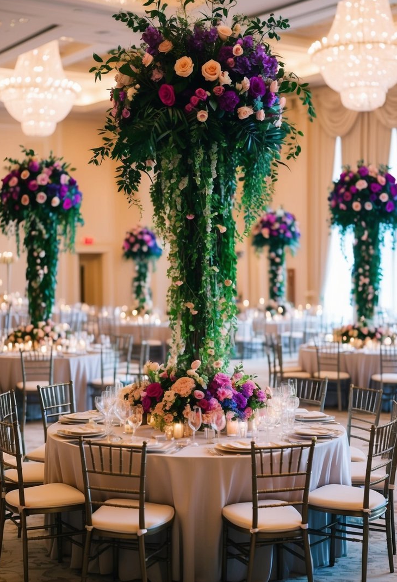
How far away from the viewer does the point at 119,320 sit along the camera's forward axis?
14.3 m

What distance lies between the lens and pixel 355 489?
481 cm

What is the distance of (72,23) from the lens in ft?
36.3

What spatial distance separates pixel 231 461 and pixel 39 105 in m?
9.75

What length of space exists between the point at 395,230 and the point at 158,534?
6.96 m

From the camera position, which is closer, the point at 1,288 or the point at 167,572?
the point at 167,572

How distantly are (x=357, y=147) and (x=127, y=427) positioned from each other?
12.8 meters

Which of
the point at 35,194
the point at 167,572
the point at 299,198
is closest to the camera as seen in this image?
the point at 167,572

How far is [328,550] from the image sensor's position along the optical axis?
16.4ft

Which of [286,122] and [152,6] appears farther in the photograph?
[152,6]

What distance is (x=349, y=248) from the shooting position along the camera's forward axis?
18870 mm

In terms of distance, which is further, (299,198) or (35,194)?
(299,198)

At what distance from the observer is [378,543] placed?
5330 millimetres

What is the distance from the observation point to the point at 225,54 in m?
4.81

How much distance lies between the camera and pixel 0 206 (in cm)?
979

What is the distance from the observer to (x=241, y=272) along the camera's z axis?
1950 centimetres

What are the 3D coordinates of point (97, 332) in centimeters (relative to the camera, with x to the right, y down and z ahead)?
(-175, 71, 1394)

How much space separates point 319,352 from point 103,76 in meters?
10.5

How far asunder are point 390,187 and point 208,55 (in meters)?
5.98

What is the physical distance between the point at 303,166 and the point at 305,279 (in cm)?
256

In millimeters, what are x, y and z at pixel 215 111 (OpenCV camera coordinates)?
(104, -1090, 4843)

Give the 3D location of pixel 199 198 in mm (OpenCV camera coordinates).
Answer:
(5, -582, 5052)

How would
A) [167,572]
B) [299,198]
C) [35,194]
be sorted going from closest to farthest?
[167,572] < [35,194] < [299,198]
